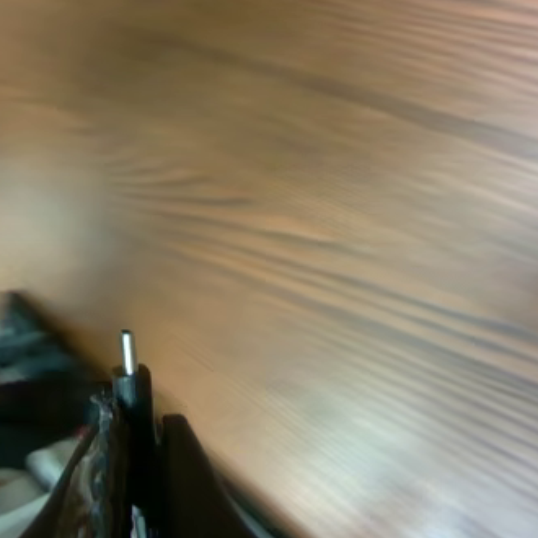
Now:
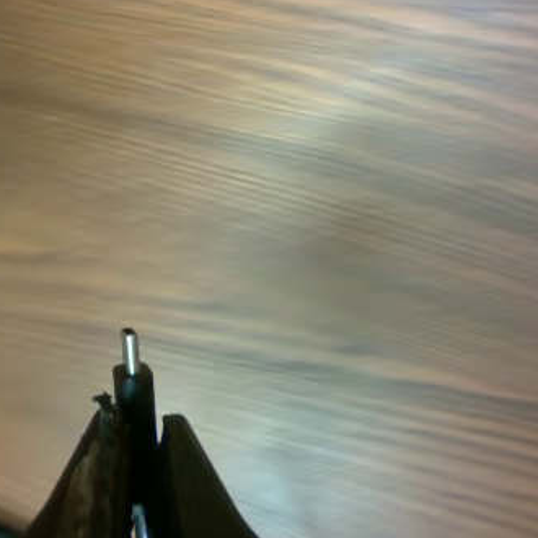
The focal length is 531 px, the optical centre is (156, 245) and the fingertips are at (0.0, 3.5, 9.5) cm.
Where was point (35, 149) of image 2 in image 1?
[345, 141]
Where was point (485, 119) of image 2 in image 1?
out of view
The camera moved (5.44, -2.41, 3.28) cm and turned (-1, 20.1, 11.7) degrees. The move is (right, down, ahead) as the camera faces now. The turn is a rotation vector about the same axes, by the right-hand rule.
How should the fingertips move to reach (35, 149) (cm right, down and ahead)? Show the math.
Same point in image 1: (345, 141)
Lens distortion: small
With the camera's turn undone = (345, 141) rotated by (1, -20.1, -11.7) degrees = (129, 121)
Shift in x = 129 - 35 = 94 px
Pixels from centre = 129 - 156 = -27 px
Depth = (focal length × move right - pixels from centre × move ahead) / shift = (531 × 5.44 - (-27) × 3.28) / 94 = (2888.64 - (-88.56)) / 94 = 2977.2 / 94 = 31.7 cm
Right of the camera = (x - centre x) × depth / focal length = (35 - 156) × 31.7 / 531 = -7.2 cm
Down from the camera = (y - centre y) × depth / focal length = (149 - 245) × 31.7 / 531 = -5.7 cm
Offset = (right, down, depth) - fingertips = (-7.2, -5.7, 31.7) - (0.0, 3.5, 9.5) = (-7.2, -9.2, 22.2) cm
Between the fingers? no
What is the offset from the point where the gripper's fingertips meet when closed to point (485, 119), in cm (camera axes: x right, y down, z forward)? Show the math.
Same point in image 1: out of view, so can't triangulate
Depth by eye ≈ 23.3 cm
Right of the camera ≈ 14.6 cm
Down from the camera ≈ -5.6 cm
Offset = (right, down, depth) - fingertips = (14.6, -5.6, 23.3) - (0.0, 3.5, 9.5) = (14.6, -9.1, 13.8) cm
Between the fingers? no
